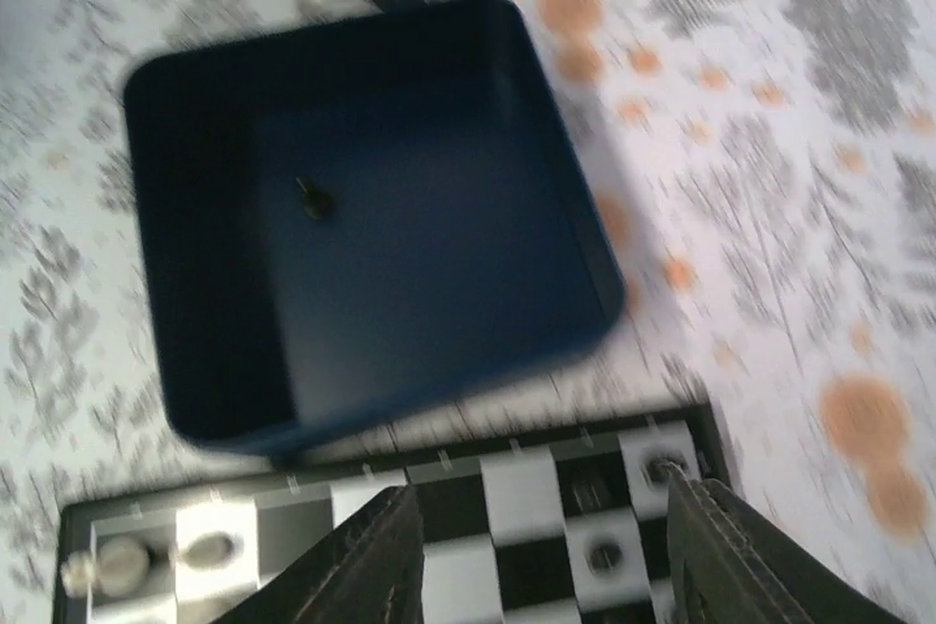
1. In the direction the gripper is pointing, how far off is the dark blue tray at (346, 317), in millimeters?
174mm.
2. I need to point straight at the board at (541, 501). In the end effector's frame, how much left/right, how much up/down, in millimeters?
Left by 7mm, then down by 105mm.
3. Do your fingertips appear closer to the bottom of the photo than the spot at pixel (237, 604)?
No.
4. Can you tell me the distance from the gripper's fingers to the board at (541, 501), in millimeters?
155mm.
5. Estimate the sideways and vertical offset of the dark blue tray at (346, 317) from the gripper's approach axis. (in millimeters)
Left by 105mm, then down by 47mm.
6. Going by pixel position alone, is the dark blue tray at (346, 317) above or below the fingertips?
Above.
